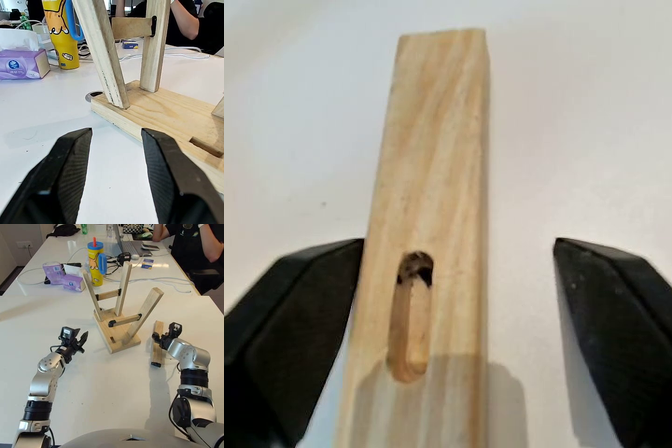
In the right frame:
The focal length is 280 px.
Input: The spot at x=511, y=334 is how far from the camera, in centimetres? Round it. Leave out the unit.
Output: 9
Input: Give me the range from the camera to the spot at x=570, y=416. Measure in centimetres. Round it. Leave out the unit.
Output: 8
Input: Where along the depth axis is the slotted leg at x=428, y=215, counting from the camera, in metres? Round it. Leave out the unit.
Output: 0.09
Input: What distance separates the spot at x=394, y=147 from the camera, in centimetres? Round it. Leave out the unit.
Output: 10
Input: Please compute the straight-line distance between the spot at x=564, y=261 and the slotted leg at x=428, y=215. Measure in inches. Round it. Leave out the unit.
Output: 2
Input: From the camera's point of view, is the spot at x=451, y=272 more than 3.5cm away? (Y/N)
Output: Y
